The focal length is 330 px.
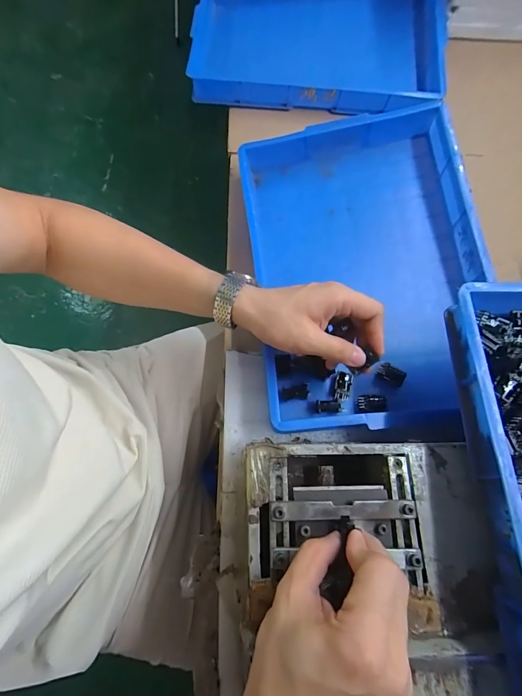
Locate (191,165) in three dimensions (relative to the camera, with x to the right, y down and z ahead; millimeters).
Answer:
(-360, -941, 1703)

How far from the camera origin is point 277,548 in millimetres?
266

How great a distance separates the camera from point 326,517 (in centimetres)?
27.2

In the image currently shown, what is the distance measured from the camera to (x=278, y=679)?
18.9 cm

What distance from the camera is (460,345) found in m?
0.31

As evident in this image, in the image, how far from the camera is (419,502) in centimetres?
28.1

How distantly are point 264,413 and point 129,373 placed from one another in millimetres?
199

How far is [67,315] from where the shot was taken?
1.26 metres

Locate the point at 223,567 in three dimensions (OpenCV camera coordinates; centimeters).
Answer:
(-3.7, 21.9, 33.0)

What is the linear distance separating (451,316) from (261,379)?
0.698ft

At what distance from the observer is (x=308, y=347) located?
295 mm

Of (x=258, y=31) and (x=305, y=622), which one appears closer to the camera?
(x=305, y=622)

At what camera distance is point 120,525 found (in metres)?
0.35

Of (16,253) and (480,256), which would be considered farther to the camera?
(480,256)

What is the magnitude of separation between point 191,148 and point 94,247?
1.66m

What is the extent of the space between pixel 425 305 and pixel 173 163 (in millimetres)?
1688

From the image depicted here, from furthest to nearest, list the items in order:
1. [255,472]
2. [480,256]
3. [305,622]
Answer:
[480,256], [255,472], [305,622]

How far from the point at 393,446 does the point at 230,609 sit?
0.22 metres

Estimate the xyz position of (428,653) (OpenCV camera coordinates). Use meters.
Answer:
(0.121, 0.219, 0.237)

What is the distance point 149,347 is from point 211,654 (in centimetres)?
36.2

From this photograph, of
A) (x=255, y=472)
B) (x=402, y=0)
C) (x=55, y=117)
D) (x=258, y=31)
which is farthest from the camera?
(x=55, y=117)

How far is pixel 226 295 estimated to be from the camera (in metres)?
0.32

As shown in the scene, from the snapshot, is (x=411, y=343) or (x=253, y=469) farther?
(x=411, y=343)
